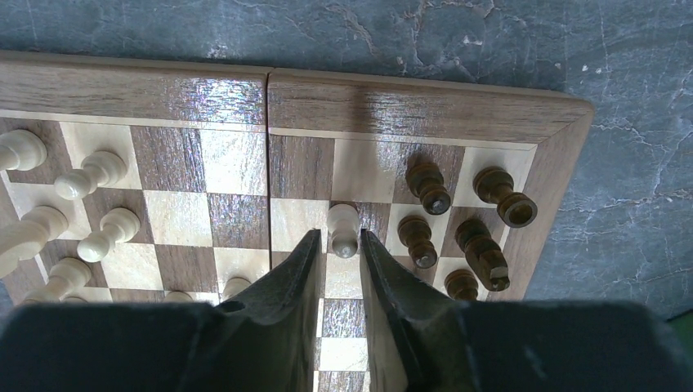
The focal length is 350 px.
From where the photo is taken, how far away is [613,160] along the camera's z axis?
7.51 inches

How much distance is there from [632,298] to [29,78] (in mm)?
356

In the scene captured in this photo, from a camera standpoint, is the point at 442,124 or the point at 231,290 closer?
the point at 442,124

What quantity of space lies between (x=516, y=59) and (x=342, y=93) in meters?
0.088

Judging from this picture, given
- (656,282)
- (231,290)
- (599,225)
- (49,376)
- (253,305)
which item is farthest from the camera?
(656,282)

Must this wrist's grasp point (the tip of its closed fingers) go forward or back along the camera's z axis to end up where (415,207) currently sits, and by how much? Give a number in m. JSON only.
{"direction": "forward", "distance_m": 0.022}

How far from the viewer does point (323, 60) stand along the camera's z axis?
16.4 centimetres

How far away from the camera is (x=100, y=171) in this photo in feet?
0.484

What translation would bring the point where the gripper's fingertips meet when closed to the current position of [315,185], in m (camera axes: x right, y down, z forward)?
(-0.012, -0.023, 0.015)

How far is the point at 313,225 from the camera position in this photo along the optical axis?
0.572 ft

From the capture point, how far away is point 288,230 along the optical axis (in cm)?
17.5

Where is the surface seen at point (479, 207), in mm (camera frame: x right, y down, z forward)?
(66, 5, 173)

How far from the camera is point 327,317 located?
0.665 feet

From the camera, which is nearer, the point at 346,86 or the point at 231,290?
the point at 346,86

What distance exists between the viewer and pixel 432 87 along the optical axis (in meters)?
0.148

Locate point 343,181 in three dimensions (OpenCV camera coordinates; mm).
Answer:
(-1, -7, 164)

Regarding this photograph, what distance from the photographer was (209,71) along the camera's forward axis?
0.143 metres

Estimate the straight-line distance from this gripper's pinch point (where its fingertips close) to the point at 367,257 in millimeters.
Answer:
39

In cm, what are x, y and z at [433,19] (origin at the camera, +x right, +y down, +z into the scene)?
(4.0, -8.0, 15.7)

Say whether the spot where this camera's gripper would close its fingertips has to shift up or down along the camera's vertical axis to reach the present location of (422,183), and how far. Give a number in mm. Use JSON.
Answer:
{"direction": "up", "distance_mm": 23}

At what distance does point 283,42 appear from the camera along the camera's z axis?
160mm

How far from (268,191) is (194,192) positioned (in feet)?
0.114

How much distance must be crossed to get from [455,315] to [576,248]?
8.95 inches

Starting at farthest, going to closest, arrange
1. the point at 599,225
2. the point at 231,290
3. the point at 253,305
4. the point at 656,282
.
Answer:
the point at 656,282, the point at 599,225, the point at 231,290, the point at 253,305

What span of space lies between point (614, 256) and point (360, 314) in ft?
0.543

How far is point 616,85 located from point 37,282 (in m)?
0.317

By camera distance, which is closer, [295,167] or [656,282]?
[295,167]
